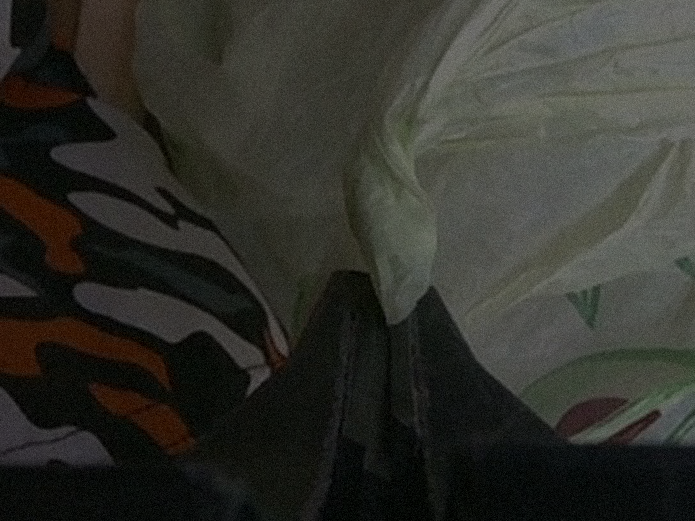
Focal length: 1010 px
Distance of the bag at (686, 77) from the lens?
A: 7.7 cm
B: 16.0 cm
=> B
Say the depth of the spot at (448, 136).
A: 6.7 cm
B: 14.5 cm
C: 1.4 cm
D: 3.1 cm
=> B
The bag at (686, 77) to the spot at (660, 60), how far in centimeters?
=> 0.6 cm
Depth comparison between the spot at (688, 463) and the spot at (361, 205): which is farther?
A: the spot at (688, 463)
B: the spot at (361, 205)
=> B
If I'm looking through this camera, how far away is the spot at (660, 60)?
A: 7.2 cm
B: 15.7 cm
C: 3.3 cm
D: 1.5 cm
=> B
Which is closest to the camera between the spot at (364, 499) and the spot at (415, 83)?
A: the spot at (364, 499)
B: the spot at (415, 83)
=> A
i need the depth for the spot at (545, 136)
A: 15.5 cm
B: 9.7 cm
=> A
